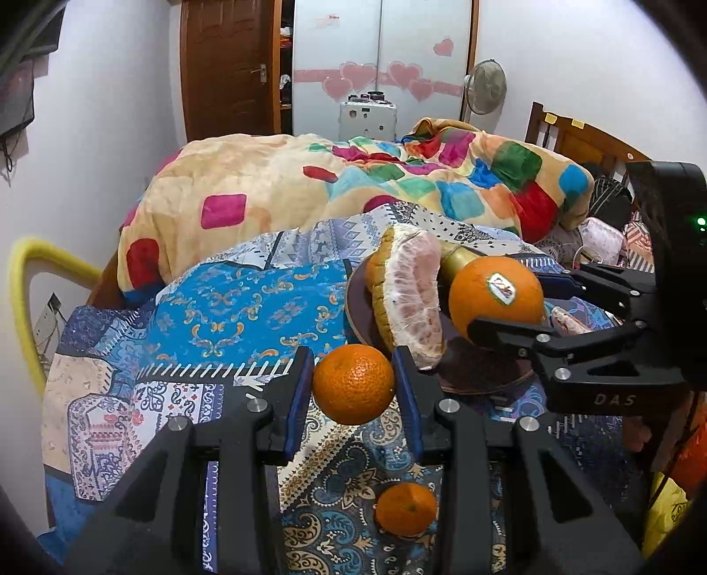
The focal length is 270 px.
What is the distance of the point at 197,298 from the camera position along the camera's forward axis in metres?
0.25

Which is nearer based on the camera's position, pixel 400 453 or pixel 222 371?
pixel 400 453

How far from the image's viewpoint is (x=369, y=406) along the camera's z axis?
0.10 meters

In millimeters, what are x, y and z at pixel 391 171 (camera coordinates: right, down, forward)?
(95, -291, 652)

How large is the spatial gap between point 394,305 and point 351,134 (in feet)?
5.46

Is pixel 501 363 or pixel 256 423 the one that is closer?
pixel 256 423

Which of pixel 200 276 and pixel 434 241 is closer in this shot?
pixel 434 241

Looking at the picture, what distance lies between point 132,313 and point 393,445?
0.53 meters

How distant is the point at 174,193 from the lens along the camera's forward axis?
0.48m

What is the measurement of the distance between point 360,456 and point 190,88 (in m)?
2.85

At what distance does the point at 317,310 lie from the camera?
247 millimetres

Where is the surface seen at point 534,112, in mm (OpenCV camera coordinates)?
(1115, -1071, 1144)

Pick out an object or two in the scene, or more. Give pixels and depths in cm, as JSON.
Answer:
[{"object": "mandarin", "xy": [354, 384], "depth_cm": 10.1}, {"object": "brown door", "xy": [230, 67], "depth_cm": 162.9}, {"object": "fan", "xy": [485, 87], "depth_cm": 125.7}, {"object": "wardrobe", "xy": [380, 58], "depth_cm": 146.3}, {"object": "patchwork quilt", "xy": [354, 186], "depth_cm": 47.9}, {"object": "patterned blue cloth", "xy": [248, 305], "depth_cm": 24.6}]

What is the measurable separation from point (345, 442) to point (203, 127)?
2.77m

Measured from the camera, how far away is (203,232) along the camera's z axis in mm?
447

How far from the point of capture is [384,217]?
1.433ft

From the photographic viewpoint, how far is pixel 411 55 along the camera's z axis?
146.4cm

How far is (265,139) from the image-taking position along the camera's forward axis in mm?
794
